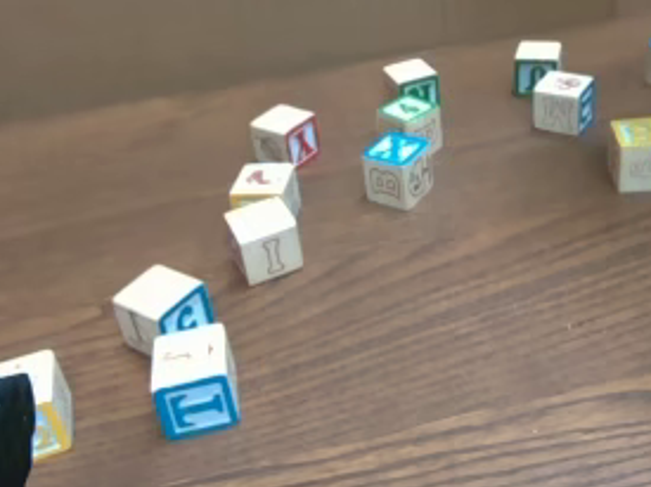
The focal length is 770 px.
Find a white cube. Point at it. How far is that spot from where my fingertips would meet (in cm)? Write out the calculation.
Where the fingertips would meet: pixel (373, 410), depth ≈ 9.5 cm
White cube: pixel (266, 232), depth ≈ 38.4 cm
Forward = object depth - fingertip depth = 38.4 - 9.5 = 28.9 cm
Right of the fingertips ≈ -5.6 cm
Down from the fingertips ≈ 1.3 cm
Distance = sqrt(forward^2 + right^2 + down^2) = sqrt(28.9^2 + (-5.6)^2 + 1.3^2) = 29.5 cm
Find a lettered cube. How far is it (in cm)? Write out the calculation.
Pixel: (197, 407)
Opposite edges: (183, 331), (205, 433)
Apparent span = sqrt((205 - 183)^2 + (433 - 331)^2) = 104 px
Real span ≈ 4.2 cm
Depth = focal length * real span / apparent span = 770 * 4.2 / 104 = 31.1 cm
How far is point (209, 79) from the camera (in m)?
0.635
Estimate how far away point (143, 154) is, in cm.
53.4
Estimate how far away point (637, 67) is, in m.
0.573
